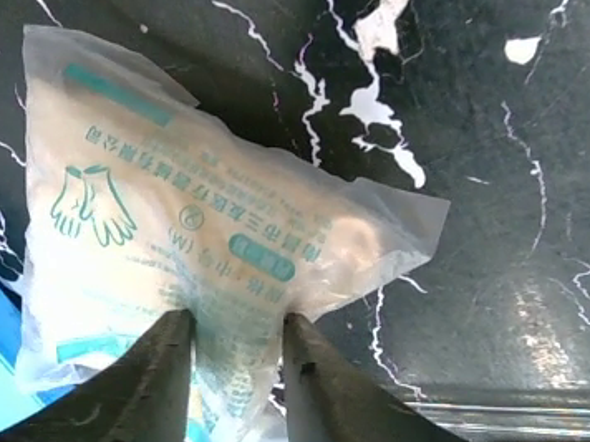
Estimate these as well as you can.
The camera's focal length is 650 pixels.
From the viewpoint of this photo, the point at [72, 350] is 15.9 centimeters away.
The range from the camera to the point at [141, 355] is 10.9 centimeters.
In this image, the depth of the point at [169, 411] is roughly 12.1 centimeters.
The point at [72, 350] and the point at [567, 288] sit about 12.0 centimeters from each other.
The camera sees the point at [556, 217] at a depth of 14.2 centimeters.
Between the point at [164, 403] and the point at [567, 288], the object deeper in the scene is the point at [567, 288].
